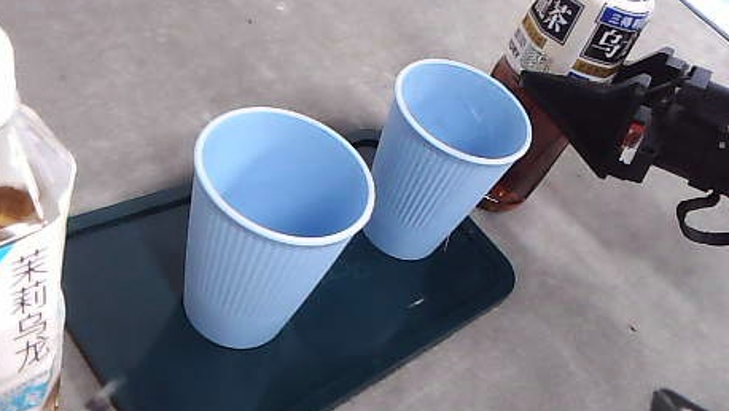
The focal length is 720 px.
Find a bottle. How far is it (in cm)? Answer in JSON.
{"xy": [580, 32], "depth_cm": 41.7}
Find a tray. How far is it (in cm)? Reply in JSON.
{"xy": [201, 407], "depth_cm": 35.2}
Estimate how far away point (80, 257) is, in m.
0.378
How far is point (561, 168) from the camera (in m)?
0.587
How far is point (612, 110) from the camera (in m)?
0.421
